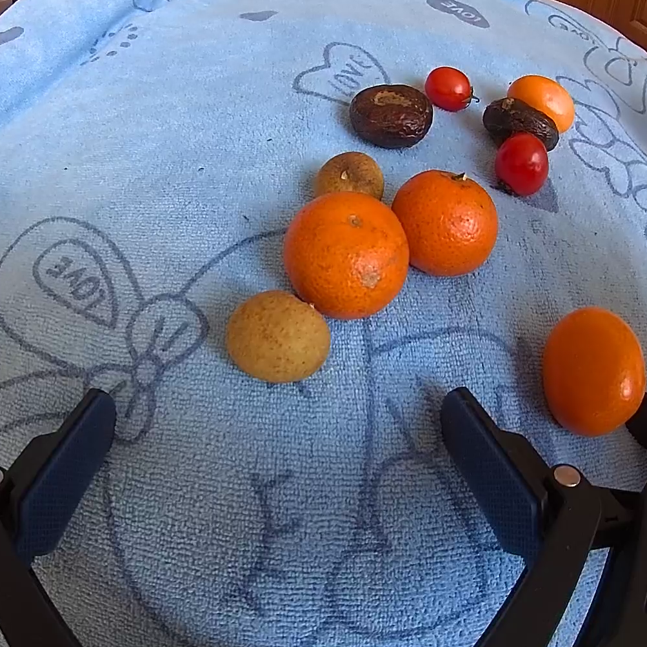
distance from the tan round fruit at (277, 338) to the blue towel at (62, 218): 113 millimetres
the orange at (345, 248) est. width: 36 millimetres
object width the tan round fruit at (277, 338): 27 millimetres
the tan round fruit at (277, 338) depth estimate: 100 millimetres
